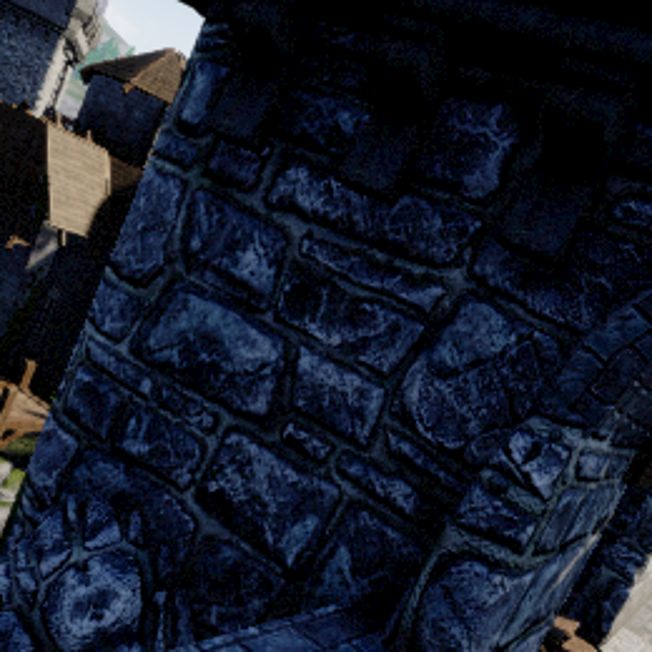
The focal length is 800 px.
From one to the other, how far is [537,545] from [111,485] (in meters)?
2.81

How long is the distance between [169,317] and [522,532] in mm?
2648

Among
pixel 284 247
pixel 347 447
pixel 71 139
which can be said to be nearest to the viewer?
pixel 347 447

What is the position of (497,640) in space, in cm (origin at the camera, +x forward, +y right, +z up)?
(419, 94, -173)

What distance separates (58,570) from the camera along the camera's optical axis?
15.9 feet

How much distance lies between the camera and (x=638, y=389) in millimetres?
3952

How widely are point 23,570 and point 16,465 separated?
2409 cm

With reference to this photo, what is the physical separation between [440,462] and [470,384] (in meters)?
0.44

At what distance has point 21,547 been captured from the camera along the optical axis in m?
5.19

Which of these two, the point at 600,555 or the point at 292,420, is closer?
the point at 292,420

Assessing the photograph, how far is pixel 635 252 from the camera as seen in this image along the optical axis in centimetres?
392

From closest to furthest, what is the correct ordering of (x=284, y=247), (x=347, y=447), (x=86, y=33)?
(x=347, y=447)
(x=284, y=247)
(x=86, y=33)

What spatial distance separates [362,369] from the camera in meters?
4.49

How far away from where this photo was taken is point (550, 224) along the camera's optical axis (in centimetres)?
396

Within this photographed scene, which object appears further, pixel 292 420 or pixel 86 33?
pixel 86 33

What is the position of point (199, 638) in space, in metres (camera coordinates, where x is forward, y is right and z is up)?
(4.69, -0.77, -1.93)

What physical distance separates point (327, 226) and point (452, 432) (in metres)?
1.42

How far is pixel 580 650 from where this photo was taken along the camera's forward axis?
32.6 feet

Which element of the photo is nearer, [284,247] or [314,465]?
[314,465]

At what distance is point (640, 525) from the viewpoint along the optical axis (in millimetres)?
10720

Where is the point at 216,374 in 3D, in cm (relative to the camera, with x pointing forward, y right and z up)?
(496, -68, -33)

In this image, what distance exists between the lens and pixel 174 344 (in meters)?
5.16

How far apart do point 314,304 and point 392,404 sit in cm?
78
